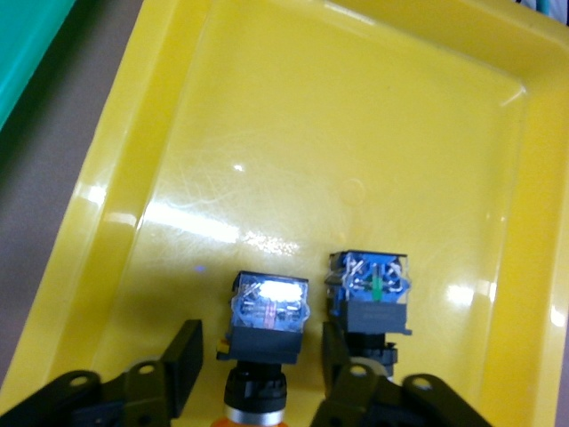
[request] distance camera the spot at pixel [370, 302]
I need it in inches. Tell me briefly.
[reply] The camera is 6.6 inches from the spot at pixel [370, 302].
[request] Which is at a greater distance from the camera, the spot at pixel [497, 62] or the spot at pixel [132, 286]? Tell me briefly.
[reply] The spot at pixel [497, 62].
[request] Which has the lower depth value, the spot at pixel [124, 110] or the spot at pixel [290, 75]? Tell me briefly.
[reply] Pretty sure it's the spot at pixel [124, 110].
